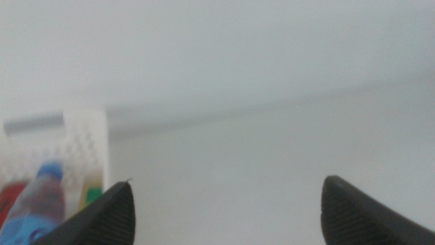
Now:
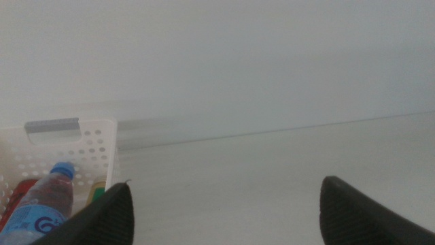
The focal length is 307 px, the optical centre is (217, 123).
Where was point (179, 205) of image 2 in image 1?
[177, 196]
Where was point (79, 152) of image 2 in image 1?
[67, 149]
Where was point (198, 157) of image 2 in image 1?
[191, 143]
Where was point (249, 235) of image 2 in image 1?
[252, 223]
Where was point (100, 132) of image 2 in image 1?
[88, 125]
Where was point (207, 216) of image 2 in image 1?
[207, 207]
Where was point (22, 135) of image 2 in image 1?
[2, 135]
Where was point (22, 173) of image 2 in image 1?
[5, 178]
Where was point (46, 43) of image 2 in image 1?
[18, 30]
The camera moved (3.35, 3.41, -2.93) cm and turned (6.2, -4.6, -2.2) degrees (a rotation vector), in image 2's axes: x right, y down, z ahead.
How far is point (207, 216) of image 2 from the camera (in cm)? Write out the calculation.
Match in image 1: (207, 207)
Lens distortion: small
Without the rotation = (207, 207) rotated by (-6.2, 4.6, 2.2) degrees = (228, 244)
Parallax in y = 244 - 216 = 28 px
Pixels from centre = 244 - 123 = 121 px
Depth = (focal length · move down - pixels from centre · move ahead) / parallax = (307 · 3.41 - 121 · (-2.93)) / 28 = (1046.87 - (-354.53)) / 28 = 1401.4 / 28 = 50.1 cm
